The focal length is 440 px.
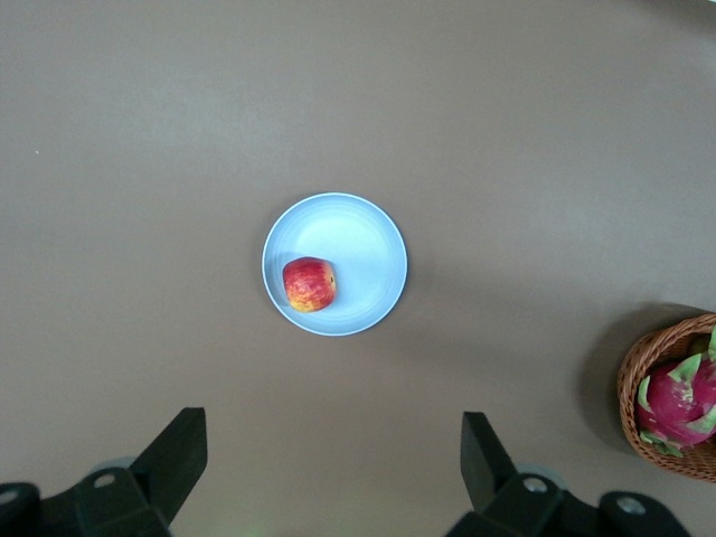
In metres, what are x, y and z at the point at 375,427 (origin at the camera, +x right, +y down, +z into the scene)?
(0.021, 0.240, 0.672)

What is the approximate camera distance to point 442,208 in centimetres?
61.7

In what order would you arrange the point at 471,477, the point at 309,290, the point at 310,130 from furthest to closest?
the point at 310,130 → the point at 309,290 → the point at 471,477

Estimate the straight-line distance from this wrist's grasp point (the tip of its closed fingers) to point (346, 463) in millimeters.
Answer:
569

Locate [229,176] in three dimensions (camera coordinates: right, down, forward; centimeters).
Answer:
(-18.2, -13.4, 59.9)

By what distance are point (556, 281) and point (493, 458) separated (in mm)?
582

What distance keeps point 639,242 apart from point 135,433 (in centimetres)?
81.2

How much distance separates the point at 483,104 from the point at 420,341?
34.9 cm

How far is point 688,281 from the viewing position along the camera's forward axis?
0.65 meters

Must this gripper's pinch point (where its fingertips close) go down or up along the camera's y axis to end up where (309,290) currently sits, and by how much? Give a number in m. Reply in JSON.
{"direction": "up", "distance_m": 0.041}

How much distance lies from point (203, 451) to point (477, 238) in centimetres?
53.7

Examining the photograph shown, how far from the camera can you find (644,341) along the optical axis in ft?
2.08

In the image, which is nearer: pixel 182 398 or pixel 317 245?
pixel 317 245

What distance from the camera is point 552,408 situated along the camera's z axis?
2.219ft

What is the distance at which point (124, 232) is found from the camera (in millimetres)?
608

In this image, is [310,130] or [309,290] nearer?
[309,290]

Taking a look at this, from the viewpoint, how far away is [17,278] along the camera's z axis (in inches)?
24.18

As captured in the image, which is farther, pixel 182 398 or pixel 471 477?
pixel 182 398

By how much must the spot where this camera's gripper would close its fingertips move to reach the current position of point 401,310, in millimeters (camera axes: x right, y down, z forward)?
(69, -7, 476)

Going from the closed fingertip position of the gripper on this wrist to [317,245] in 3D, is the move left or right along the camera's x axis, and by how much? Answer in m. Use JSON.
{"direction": "left", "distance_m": 0.052}

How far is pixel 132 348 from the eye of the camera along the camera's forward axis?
637mm

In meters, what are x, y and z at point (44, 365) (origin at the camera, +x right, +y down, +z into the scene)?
(-0.471, 0.137, 0.637)

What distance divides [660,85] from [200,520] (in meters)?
0.95

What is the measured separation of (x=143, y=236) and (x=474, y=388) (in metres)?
0.54

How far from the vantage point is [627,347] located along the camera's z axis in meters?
0.66

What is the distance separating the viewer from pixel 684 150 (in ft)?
2.02

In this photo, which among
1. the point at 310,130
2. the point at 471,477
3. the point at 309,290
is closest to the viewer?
the point at 471,477
